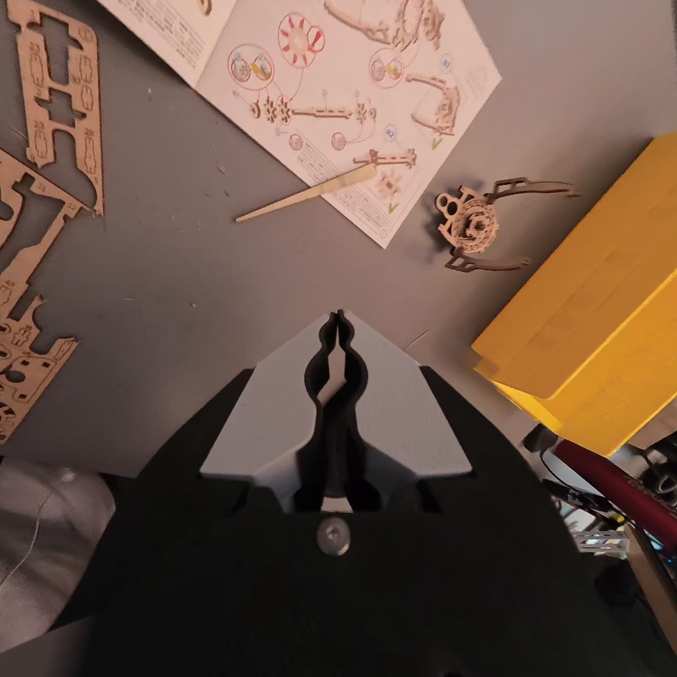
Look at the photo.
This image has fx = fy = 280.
Comparing pixel <205, 355> and pixel <544, 446>, the more distant object is pixel <544, 446>.
Looking through the camera, pixel <220, 130> is about 0.17 meters away.
In this image, pixel <346, 444> is behind pixel <411, 0> by roughly 0.14 meters.
The range from the camera to pixel <286, 147> is 0.18 meters.
The estimated depth of pixel <242, 226> from the camera is 0.19 meters.
